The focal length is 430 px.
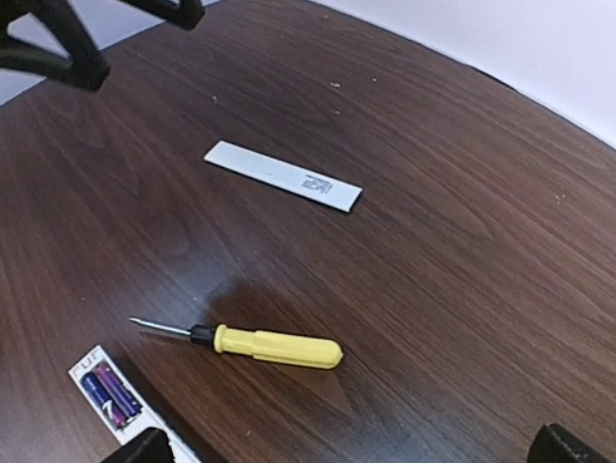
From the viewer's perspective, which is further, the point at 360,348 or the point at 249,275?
the point at 249,275

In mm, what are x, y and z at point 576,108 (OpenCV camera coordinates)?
(340, -159, 452)

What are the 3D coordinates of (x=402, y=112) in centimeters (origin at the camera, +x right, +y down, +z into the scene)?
(10.1, -13.0, 44.3)

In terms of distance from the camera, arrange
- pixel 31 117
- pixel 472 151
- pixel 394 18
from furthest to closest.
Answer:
1. pixel 394 18
2. pixel 31 117
3. pixel 472 151

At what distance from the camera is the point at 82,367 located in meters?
0.246

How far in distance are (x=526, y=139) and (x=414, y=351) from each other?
0.283 m

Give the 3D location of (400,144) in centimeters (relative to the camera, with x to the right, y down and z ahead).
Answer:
(9.1, -8.5, 40.6)

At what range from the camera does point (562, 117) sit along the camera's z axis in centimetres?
44.7

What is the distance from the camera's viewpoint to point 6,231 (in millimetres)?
350

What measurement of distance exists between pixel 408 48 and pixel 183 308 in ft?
1.488

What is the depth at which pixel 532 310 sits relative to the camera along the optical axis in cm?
28.8

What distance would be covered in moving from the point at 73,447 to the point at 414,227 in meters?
0.307

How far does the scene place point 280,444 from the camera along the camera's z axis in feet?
0.779

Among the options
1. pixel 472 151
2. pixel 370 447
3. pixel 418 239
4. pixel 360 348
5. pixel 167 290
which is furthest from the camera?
pixel 472 151

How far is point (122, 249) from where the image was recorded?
33.4 centimetres

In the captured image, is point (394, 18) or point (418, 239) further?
point (394, 18)

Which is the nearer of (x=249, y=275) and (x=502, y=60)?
(x=249, y=275)

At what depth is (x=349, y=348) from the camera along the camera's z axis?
277 mm

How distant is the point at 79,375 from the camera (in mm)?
242

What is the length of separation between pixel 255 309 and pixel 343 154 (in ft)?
0.578

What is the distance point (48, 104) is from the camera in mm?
487

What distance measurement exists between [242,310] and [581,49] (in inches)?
18.83

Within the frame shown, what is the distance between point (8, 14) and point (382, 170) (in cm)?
32.0
